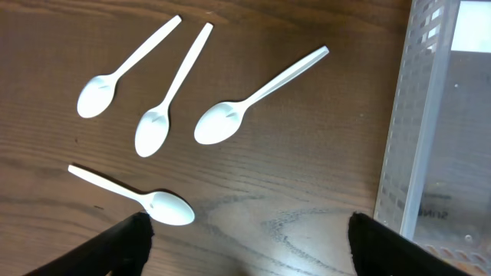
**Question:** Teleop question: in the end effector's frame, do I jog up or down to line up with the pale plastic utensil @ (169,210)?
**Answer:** down

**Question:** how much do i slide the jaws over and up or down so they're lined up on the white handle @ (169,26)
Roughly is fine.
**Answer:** 9 cm to the left, 6 cm up

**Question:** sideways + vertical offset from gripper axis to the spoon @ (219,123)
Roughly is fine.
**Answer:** 3 cm to the left, 3 cm down

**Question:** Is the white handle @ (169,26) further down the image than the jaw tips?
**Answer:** no

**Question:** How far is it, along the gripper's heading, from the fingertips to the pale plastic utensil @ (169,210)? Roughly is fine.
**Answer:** 15 cm

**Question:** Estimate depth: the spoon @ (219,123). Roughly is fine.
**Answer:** 27 cm

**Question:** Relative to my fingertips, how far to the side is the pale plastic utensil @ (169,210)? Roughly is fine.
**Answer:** 9 cm to the left

